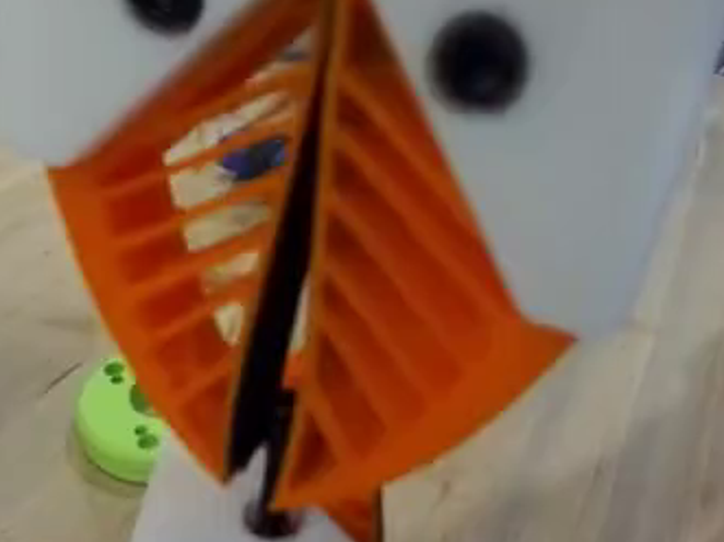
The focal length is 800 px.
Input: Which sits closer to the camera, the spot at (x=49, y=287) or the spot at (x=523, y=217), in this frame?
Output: the spot at (x=523, y=217)
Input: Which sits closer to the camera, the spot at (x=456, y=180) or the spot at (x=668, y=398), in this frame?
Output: the spot at (x=456, y=180)
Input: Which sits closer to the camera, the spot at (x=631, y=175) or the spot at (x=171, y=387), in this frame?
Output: the spot at (x=631, y=175)
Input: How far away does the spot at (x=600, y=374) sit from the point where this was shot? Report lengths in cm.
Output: 44.4 cm
